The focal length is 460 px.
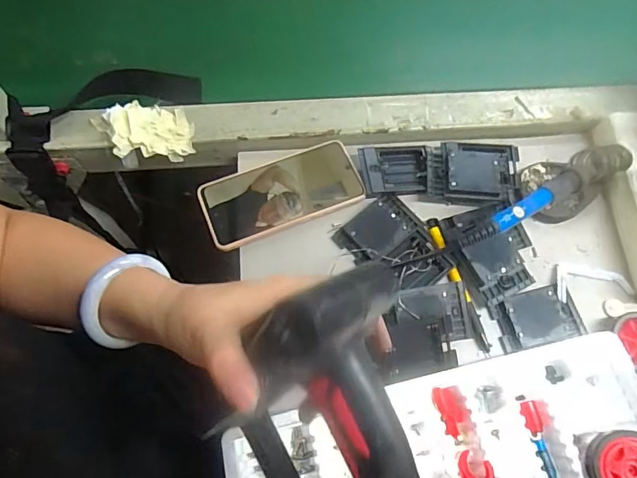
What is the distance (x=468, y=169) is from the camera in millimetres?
477

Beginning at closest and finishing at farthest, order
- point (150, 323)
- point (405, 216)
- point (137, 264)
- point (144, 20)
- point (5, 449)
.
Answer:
point (5, 449) → point (150, 323) → point (137, 264) → point (405, 216) → point (144, 20)

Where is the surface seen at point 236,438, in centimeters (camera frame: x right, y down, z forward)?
(-6.4, 15.4, 35.7)

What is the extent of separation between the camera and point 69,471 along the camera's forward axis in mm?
272

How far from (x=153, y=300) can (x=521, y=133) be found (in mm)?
436

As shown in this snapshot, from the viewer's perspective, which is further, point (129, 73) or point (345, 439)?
point (129, 73)

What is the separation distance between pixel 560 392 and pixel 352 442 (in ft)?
0.870

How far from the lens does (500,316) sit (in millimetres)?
440

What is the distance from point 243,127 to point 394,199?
0.596 ft

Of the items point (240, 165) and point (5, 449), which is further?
point (240, 165)

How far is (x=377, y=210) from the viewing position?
47.2cm

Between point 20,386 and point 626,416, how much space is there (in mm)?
444

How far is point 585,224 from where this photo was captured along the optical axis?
19.26 inches

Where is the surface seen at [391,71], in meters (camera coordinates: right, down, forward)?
(0.143, -0.326, 0.894)

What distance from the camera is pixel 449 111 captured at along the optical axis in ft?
1.704

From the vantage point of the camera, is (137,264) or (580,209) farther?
(580,209)

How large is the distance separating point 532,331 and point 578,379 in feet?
0.175

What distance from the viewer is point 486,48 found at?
82.7 cm

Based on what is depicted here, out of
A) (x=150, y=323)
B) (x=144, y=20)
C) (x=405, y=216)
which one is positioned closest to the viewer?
(x=150, y=323)

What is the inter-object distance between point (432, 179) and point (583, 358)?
21.8cm

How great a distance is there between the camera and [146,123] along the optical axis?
47.9 cm

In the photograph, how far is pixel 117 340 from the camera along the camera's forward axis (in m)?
0.342

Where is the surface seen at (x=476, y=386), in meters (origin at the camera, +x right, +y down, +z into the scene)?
(0.133, 0.125, 0.388)
